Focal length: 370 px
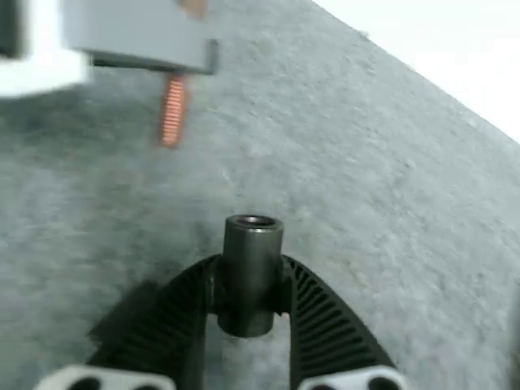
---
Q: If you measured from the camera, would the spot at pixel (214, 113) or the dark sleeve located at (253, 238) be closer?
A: the dark sleeve located at (253, 238)
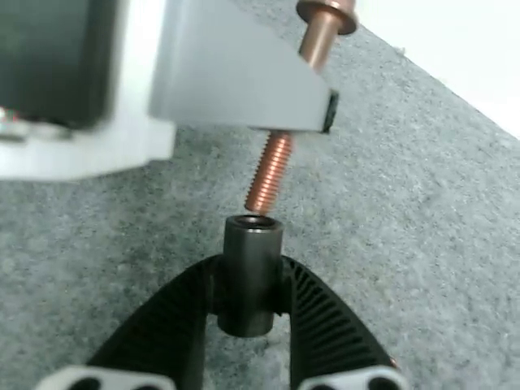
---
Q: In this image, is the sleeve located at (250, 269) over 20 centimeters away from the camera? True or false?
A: false
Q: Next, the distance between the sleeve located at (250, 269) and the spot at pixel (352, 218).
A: 15.5 centimeters
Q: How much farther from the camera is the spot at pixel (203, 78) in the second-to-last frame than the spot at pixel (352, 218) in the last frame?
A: 5.0 centimeters
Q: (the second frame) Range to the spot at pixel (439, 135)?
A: 35.6 centimeters
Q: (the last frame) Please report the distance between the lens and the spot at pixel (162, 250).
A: 19.9 centimeters
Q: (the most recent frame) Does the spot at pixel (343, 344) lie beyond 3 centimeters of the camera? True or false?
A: true
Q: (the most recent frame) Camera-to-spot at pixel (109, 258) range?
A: 18.9 centimeters
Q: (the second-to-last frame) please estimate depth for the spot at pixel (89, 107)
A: 24.7 centimeters
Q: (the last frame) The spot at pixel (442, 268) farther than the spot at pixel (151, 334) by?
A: 16.5 centimeters
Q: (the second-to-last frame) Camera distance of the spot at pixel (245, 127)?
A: 27.9 centimeters
